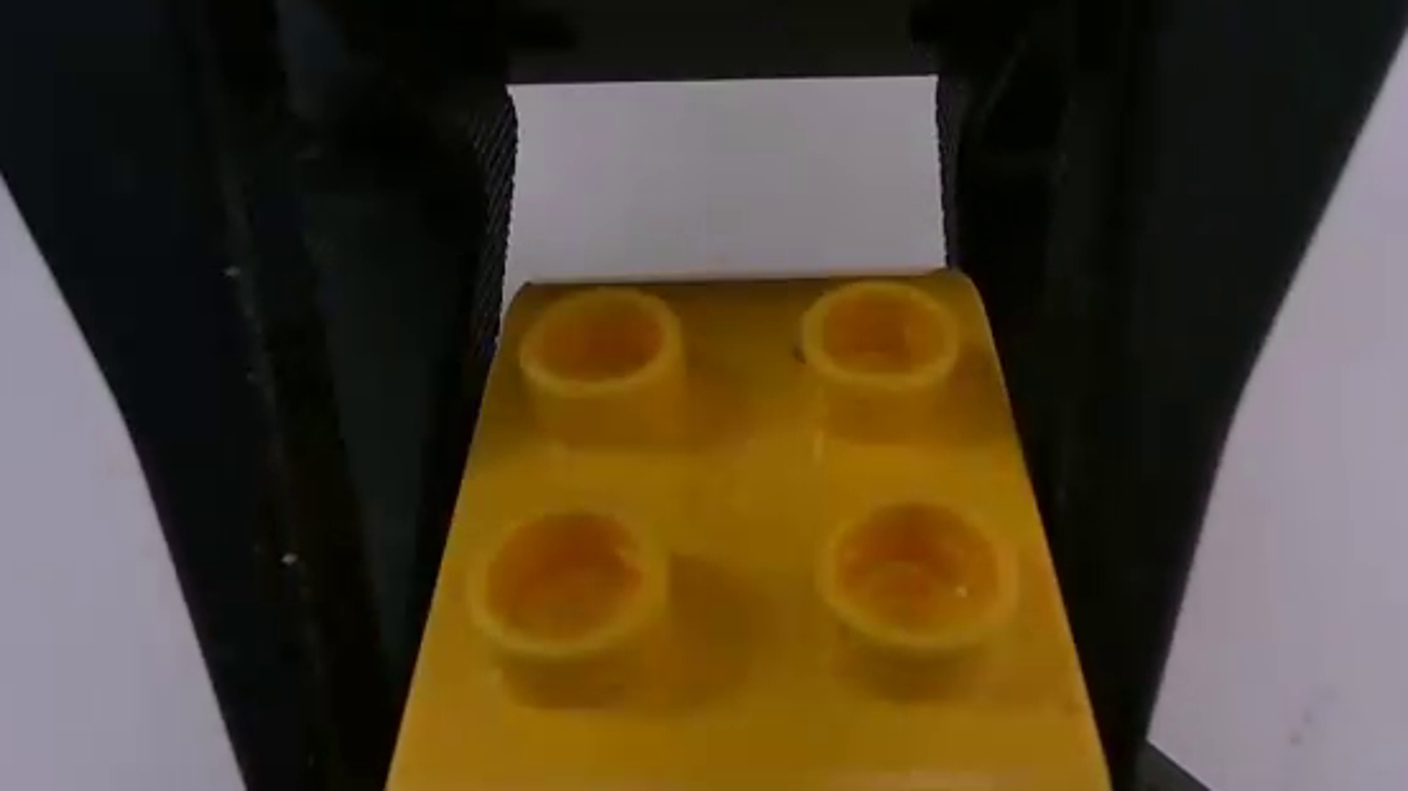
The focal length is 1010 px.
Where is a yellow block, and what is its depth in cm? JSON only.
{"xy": [751, 748], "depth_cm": 5.0}
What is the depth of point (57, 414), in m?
0.142
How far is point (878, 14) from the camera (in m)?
0.097
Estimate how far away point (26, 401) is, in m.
0.144
